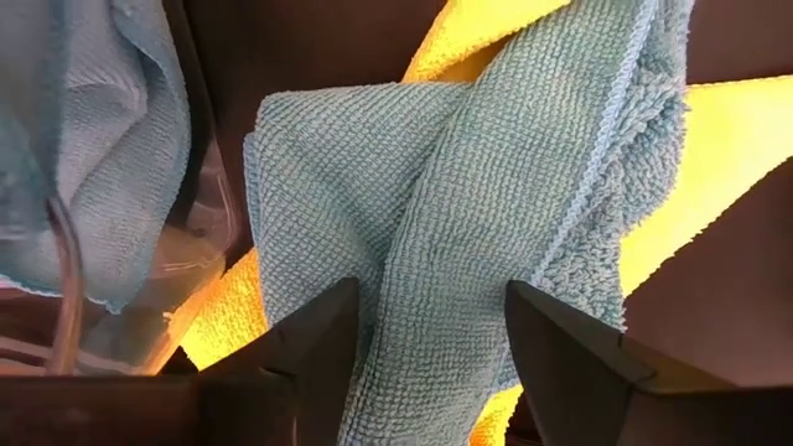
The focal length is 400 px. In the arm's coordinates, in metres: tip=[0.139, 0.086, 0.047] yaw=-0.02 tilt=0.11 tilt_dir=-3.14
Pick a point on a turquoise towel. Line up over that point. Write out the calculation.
Turquoise towel: at (439, 190)
Spot straight below the gripper: (437, 294)
Error right in the picture ≈ -0.001 m
Error up in the picture ≈ 0.029 m
Picture right, in the arm's axes = (cos(yaw), sin(yaw)) = (cos(-0.02), sin(-0.02)) = (1.000, -0.020)
Picture up, in the arm's axes = (-sin(yaw), cos(yaw)) = (0.020, 1.000)
Move = error right · picture right + error up · picture up = -0.001 · (1.000, -0.020) + 0.029 · (0.020, 1.000) = (0.000, 0.029) m
Target = tip + move = (0.139, 0.086) + (0.000, 0.029) = (0.139, 0.115) m
Length of the move = √(0.000² + 0.029²) = 0.029 m
Lined up already (within 0.02 m)? 0.029 ≥ 0.02, so no
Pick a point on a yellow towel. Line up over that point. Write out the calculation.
Yellow towel: at (739, 118)
Spot straight below the gripper: (437, 294)
Error right in the picture ≈ 0.092 m
Error up in the picture ≈ 0.044 m
Picture right, in the arm's axes = (cos(yaw), sin(yaw)) = (cos(-0.02), sin(-0.02)) = (1.000, -0.020)
Picture up, in the arm's axes = (-sin(yaw), cos(yaw)) = (0.020, 1.000)
Move = error right · picture right + error up · picture up = 0.092 · (1.000, -0.020) + 0.044 · (0.020, 1.000) = (0.093, 0.042) m
Target = tip + move = (0.139, 0.086) + (0.093, 0.042) = (0.232, 0.128) m
Length of the move = √(0.093² + 0.042²) = 0.102 m
Lined up already (within 0.02 m)? 0.102 ≥ 0.02, so no
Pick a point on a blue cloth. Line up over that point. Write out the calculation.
Blue cloth: at (112, 144)
Spot straight below the gripper: (437, 294)
Error right in the picture ≈ -0.106 m
Error up in the picture ≈ 0.036 m
Picture right, in the arm's axes = (cos(yaw), sin(yaw)) = (cos(-0.02), sin(-0.02)) = (1.000, -0.020)
Picture up, in the arm's axes = (-sin(yaw), cos(yaw)) = (0.020, 1.000)
Move = error right · picture right + error up · picture up = -0.106 · (1.000, -0.020) + 0.036 · (0.020, 1.000) = (-0.105, 0.038) m
Target = tip + move = (0.139, 0.086) + (-0.105, 0.038) = (0.034, 0.124) m
Length of the move = √((-0.105)² + 0.038²) = 0.112 m
Lined up already (within 0.02 m)? 0.112 ≥ 0.02, so no
